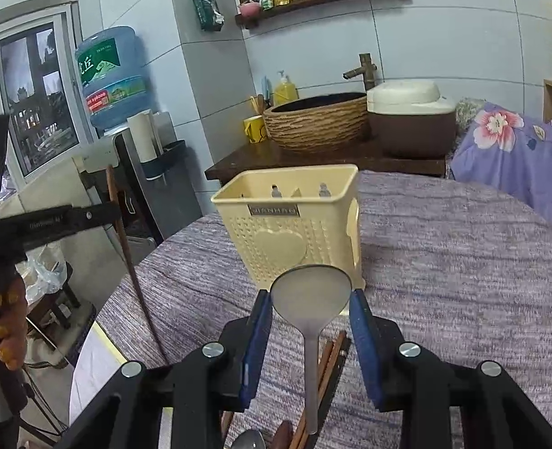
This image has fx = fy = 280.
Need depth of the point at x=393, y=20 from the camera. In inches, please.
30.9
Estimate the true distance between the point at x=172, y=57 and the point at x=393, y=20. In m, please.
0.844
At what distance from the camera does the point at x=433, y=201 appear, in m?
0.440
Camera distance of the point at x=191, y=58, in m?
0.863
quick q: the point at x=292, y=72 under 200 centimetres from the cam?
yes
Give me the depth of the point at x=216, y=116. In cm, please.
102.1
